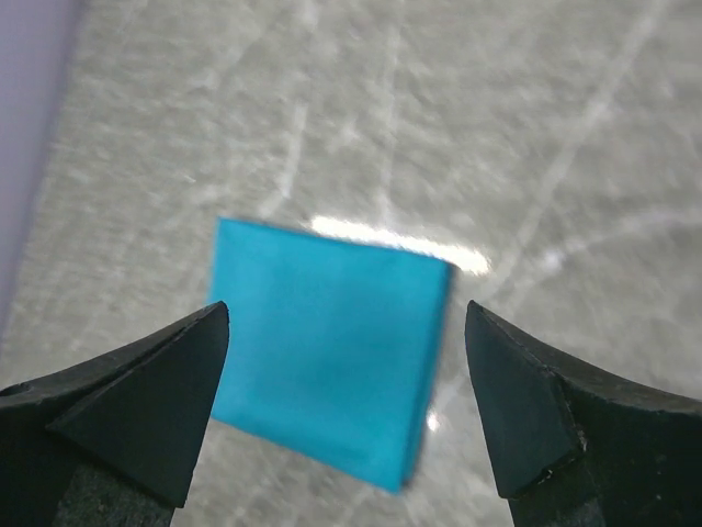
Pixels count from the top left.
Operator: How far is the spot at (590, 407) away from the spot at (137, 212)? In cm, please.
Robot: 59.1 cm
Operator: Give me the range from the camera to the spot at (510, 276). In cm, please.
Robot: 34.2 cm
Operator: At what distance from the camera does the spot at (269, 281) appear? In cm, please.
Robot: 42.5 cm
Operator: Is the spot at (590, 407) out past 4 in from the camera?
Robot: no
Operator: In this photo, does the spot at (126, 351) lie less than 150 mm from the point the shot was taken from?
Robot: yes
